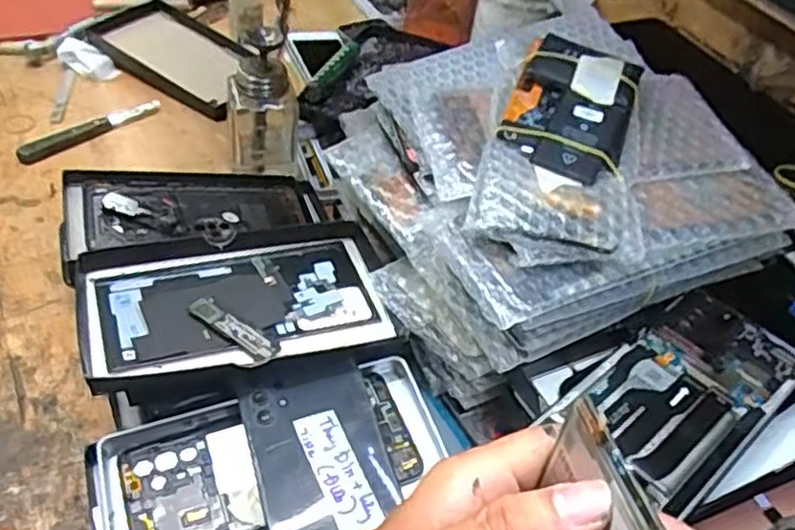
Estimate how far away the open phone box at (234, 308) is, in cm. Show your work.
Edges: (76, 327), (371, 278)
Real size: about 18.3 cm
Apparent size = sqrt((371 - 76)^2 + (327 - 278)^2) = 299 px
Focal length: about 720 px
Distance from the camera = focal length * real size / apparent size = 720 * 18.3 / 299 = 44.1 cm
